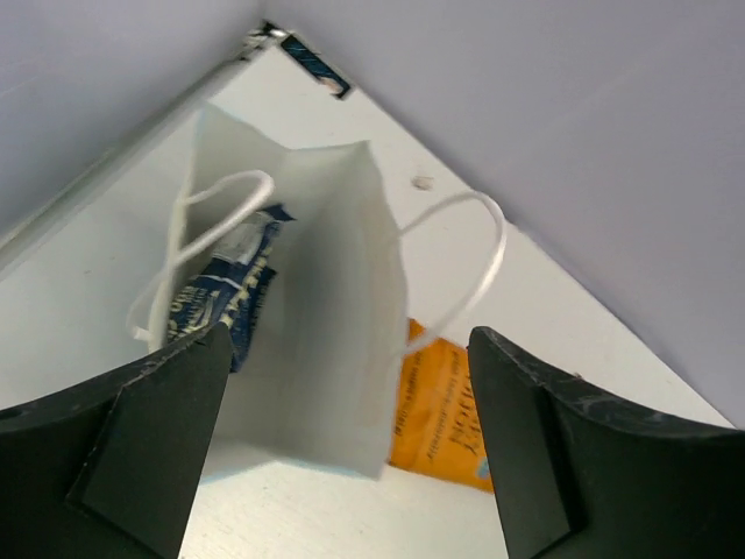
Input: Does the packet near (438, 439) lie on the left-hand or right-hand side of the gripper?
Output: Right, I think.
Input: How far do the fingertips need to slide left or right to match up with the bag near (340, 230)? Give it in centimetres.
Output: 1.3 centimetres left to line up with the bag near (340, 230).
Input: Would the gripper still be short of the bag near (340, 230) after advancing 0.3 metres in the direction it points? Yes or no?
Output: no
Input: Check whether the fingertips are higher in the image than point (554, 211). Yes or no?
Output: No.
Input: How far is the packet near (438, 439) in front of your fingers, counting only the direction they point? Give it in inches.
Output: The packet near (438, 439): 4.1 inches.
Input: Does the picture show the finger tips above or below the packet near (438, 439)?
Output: The finger tips appear above the packet near (438, 439) in the picture.
